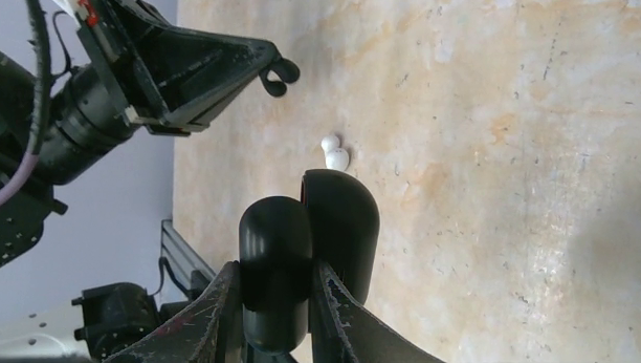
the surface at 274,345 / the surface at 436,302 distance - 12.5 cm.
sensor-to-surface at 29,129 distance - 31.5 cm.
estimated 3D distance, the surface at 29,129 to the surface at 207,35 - 14.9 cm.
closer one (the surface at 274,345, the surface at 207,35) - The surface at 274,345.
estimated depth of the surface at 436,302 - 24.4 cm.
